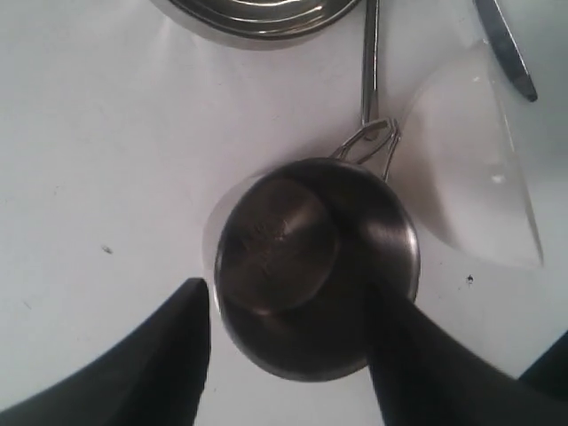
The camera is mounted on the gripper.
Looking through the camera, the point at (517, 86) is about 284 millimeters away.
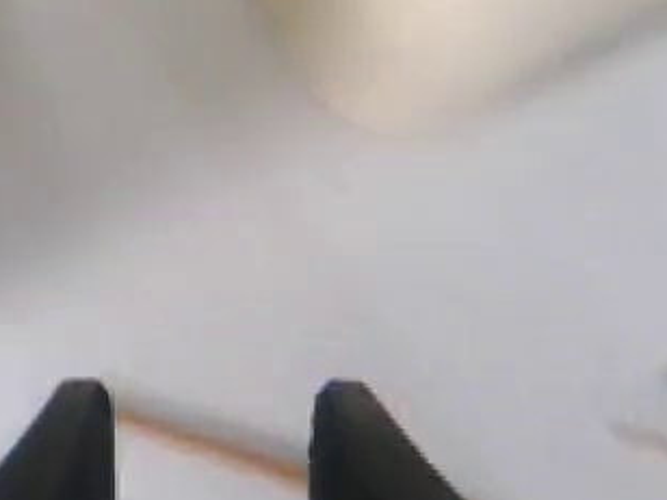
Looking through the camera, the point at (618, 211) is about 396 millimeters away.
